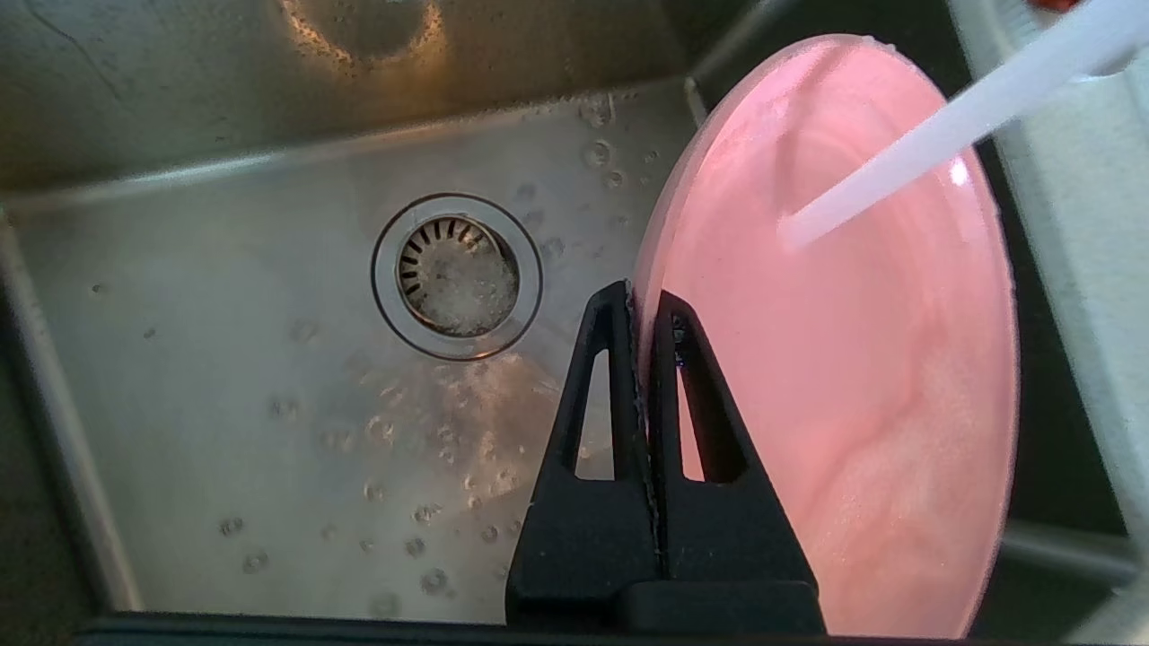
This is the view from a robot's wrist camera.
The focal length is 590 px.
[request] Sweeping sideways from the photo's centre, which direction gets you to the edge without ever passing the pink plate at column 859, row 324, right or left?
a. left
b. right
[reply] a
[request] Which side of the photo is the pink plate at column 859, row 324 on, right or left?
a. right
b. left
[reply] a
